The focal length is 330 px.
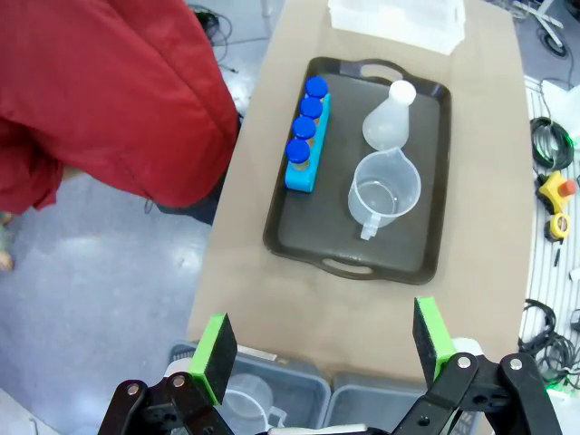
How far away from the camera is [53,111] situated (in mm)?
310

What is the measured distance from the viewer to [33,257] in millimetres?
1555

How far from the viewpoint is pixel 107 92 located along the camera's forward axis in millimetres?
357

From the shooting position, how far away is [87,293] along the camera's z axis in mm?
1494

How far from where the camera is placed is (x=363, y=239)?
1.764 feet

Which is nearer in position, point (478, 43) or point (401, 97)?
point (401, 97)

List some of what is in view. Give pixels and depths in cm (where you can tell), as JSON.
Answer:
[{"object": "translucent white conical flask", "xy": [391, 120], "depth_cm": 48.2}, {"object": "dark tray", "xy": [436, 227], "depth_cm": 51.8}, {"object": "clear measuring beaker", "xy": [385, 189]}]

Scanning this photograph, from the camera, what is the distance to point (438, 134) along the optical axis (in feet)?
1.860

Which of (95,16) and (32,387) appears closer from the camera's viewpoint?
(95,16)

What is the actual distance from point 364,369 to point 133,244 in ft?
4.587

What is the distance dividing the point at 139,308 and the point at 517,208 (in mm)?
1580

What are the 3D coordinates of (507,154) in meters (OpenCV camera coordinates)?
(0.436, -0.138, 0.560)

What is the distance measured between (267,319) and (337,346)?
12.4cm

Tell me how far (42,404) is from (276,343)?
1968 mm

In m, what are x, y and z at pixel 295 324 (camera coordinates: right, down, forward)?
(0.006, 0.167, 0.522)

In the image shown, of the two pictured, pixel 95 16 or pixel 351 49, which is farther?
pixel 351 49

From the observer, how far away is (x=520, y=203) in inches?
21.23

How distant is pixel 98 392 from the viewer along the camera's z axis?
137.6 centimetres
